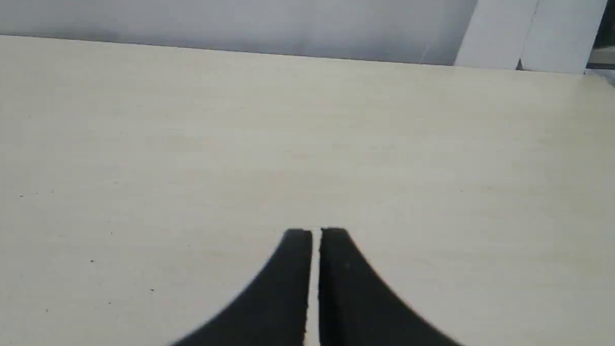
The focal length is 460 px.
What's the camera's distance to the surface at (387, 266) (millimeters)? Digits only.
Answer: 362
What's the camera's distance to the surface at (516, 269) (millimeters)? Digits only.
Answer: 373
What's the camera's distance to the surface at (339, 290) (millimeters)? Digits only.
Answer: 85
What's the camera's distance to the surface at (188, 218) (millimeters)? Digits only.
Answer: 384
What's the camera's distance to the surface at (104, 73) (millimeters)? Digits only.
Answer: 590
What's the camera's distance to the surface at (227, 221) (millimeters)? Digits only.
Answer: 385
